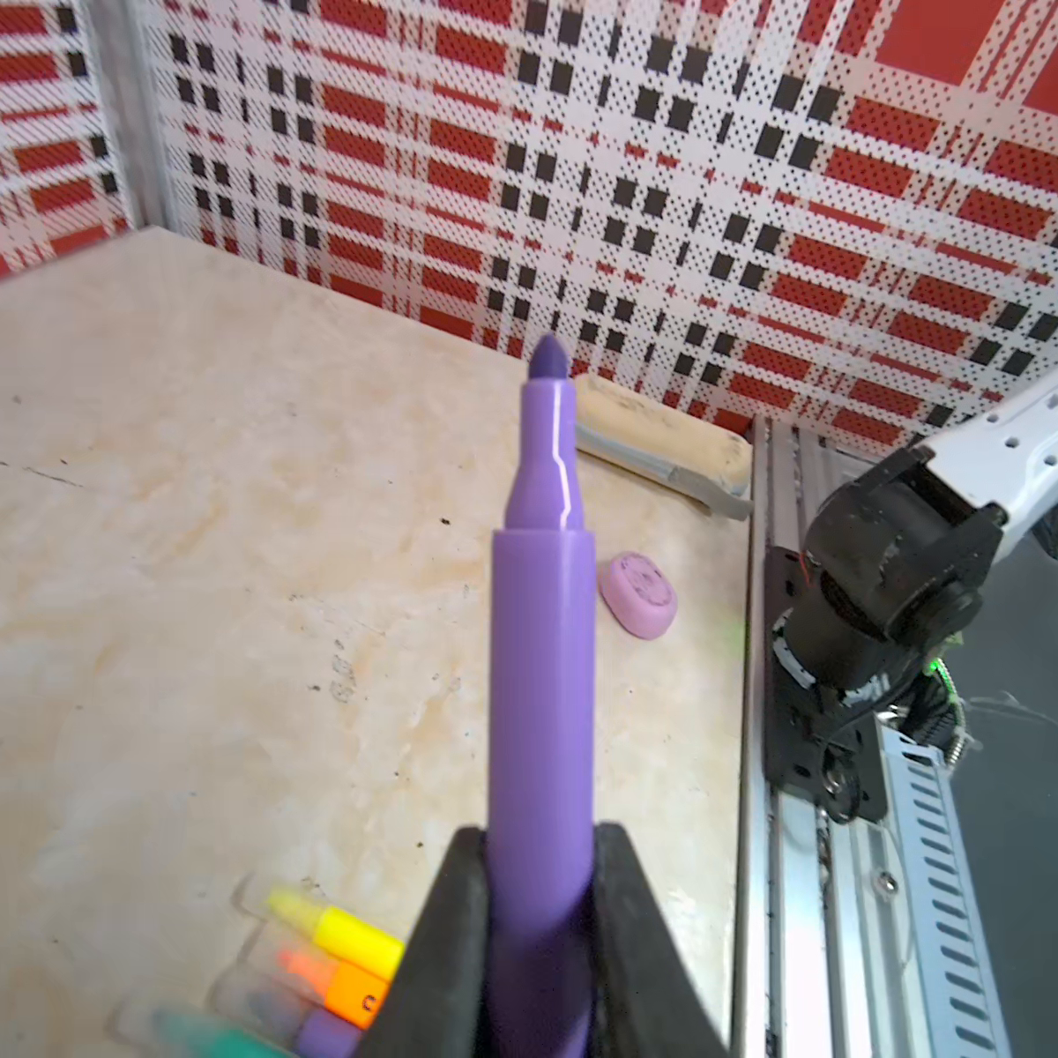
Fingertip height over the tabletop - 20.7 centimetres.
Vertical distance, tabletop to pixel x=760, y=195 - 18.6 centimetres.
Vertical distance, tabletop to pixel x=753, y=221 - 16.5 centimetres.
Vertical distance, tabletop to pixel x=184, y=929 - 0.0 centimetres.
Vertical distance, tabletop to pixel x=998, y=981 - 0.0 centimetres.
